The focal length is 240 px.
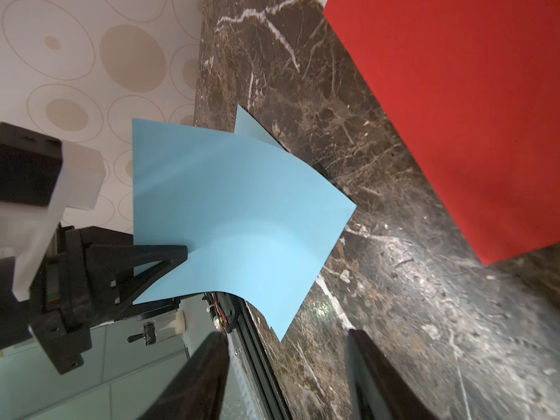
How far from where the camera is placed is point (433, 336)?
13.0 centimetres

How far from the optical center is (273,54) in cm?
23.5

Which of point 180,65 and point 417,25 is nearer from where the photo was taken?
point 417,25

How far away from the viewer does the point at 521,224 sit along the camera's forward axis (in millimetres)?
96

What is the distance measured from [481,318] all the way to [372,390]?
8.2 centimetres

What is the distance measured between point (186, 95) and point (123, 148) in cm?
17.7

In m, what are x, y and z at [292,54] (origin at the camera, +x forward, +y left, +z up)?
(0.210, -0.011, 0.130)

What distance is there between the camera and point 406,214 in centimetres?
13.6

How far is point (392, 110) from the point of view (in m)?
0.138

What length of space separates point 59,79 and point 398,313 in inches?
23.43

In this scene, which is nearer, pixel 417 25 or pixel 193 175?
pixel 417 25

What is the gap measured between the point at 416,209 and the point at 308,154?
0.100 meters

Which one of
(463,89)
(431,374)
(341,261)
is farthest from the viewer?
(341,261)

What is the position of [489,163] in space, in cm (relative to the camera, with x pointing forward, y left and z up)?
(10.3, -9.4, 1.9)

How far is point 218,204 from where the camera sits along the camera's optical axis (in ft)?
0.712

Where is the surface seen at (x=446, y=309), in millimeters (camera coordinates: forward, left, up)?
(123, -89, -49)

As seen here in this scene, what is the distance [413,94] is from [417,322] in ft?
0.399

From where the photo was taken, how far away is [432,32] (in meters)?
0.117

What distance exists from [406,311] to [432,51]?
0.136 metres

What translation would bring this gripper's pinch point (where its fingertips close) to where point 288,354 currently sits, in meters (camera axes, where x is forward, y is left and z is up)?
(0.164, -0.007, -0.098)

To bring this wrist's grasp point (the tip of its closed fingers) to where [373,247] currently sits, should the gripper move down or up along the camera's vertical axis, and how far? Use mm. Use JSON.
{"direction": "up", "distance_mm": 27}

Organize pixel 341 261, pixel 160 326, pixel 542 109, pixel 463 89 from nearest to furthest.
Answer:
1. pixel 542 109
2. pixel 463 89
3. pixel 341 261
4. pixel 160 326

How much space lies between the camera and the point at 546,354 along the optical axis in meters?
0.093

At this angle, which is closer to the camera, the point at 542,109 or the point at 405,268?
the point at 542,109

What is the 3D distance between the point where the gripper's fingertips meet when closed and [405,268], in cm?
8.7

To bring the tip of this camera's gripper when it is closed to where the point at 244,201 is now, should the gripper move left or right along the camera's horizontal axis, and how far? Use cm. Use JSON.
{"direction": "left", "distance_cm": 3.6}

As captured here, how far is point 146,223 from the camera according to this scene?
0.192 m
